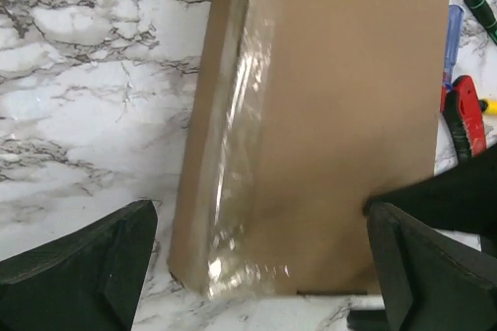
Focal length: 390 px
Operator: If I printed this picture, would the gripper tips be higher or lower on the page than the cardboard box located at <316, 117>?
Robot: Lower
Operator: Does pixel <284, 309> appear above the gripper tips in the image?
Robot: No
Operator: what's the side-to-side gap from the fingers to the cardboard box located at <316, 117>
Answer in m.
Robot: 0.030 metres right
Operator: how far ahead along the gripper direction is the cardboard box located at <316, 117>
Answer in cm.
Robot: Approximately 9.6 centimetres
